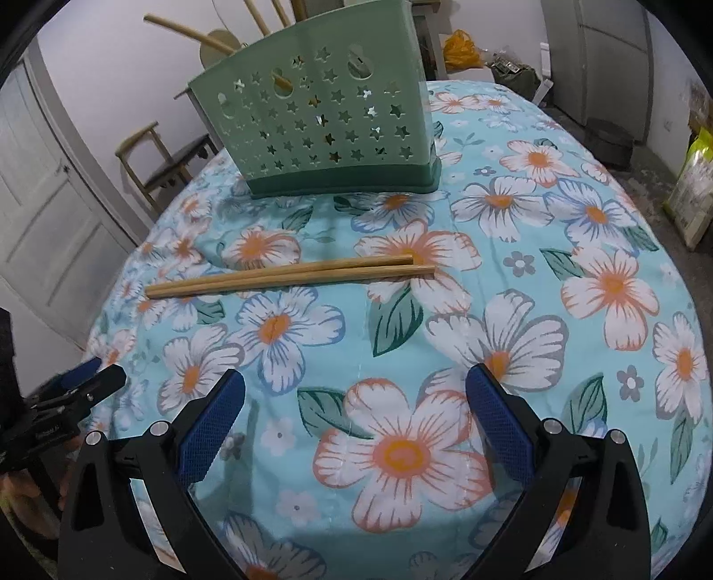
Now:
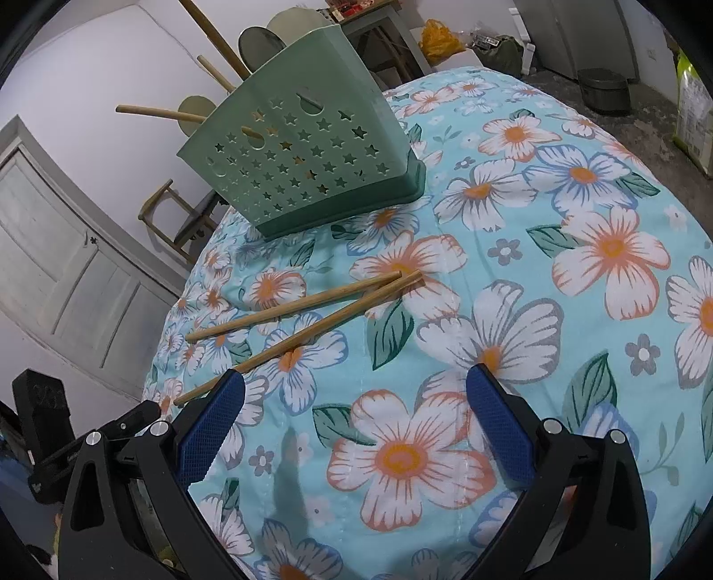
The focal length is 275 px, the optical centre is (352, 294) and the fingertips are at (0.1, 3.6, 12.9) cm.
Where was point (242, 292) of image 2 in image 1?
[221, 247]
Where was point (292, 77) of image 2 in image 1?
[350, 33]
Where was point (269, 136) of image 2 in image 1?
[299, 87]
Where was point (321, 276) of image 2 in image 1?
[320, 245]
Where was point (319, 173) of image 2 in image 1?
[338, 140]
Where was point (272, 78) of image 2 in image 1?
[327, 28]
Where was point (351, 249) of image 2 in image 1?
[356, 224]
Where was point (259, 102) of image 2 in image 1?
[303, 49]
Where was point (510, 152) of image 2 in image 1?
[531, 174]
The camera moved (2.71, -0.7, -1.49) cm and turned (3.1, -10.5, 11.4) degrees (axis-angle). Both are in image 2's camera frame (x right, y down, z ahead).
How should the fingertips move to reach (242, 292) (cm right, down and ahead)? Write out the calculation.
Match in image 1: (221, 247)
Lens distortion: too large to triangulate
Estimated depth ≈ 22.8 cm
Right of the camera ≈ -9.7 cm
Down from the camera ≈ -0.2 cm
Offset = (right, down, depth) - fingertips = (-9.7, -0.2, 22.8) - (0.1, 3.6, 12.9) = (-9.8, -3.8, 9.9) cm
Would the fingertips close on that exact spot? no
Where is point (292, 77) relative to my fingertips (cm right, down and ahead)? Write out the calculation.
Match in image 1: (350, 33)
Lens distortion: large, but it mostly cancels out here
Corrected for the turn = (350, 33) rotated by (-3.1, 10.5, -11.4) degrees = (351, 61)
Shift in x = 351 - 292 = 59 px
Pixels from centre = 351 - 352 = -1 px
Depth = (focal length · move right - pixels from centre · move ahead) / shift = (275 · 2.71 - (-1) · (-1.49)) / 59 = (745.25 - 1.49) / 59 = 743.76 / 59 = 12.6 cm
Right of the camera ≈ -3.7 cm
Down from the camera ≈ -13.3 cm
Offset = (right, down, depth) - fingertips = (-3.7, -13.3, 12.6) - (0.1, 3.6, 12.9) = (-3.8, -16.9, -0.3) cm
Would the fingertips close on that exact spot? no
